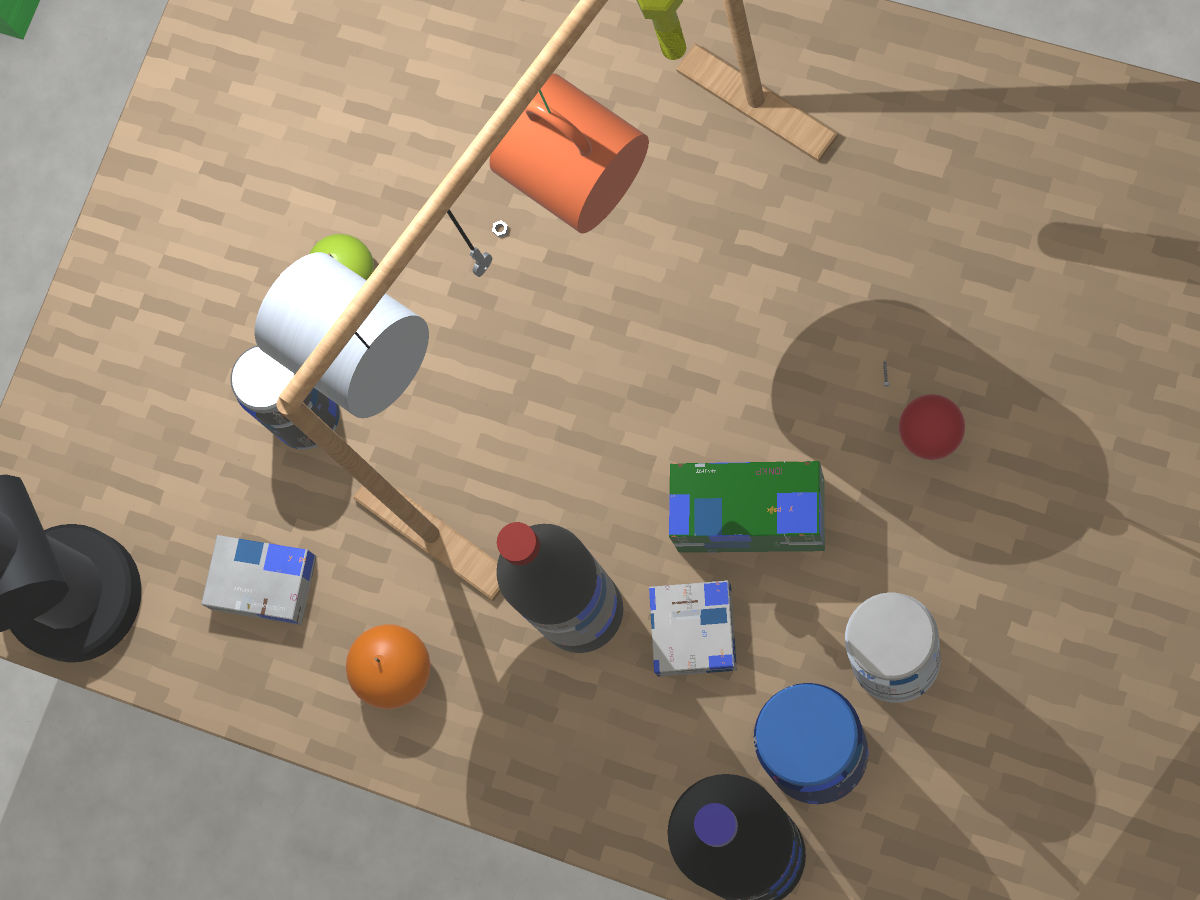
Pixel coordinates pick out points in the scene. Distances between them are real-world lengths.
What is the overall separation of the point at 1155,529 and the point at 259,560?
2.553ft

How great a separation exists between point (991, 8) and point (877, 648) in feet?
4.17

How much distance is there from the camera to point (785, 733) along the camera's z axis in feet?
6.11

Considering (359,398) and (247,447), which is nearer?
(359,398)

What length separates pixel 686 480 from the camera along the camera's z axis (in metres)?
1.99

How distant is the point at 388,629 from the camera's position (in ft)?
6.61

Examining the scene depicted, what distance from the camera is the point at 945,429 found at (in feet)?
6.51

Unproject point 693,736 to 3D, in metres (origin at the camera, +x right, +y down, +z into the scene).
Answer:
(0.080, 0.246, 2.008)

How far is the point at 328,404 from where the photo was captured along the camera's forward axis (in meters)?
2.08

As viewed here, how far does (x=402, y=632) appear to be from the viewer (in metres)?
2.02

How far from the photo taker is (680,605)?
6.590 feet

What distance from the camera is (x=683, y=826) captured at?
1.73 meters

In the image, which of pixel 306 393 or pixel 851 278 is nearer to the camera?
pixel 306 393

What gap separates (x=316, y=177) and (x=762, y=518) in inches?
21.71

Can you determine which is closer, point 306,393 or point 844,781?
point 306,393

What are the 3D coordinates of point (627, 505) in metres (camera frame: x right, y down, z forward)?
(0.024, 0.049, 2.065)

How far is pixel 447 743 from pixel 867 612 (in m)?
0.40
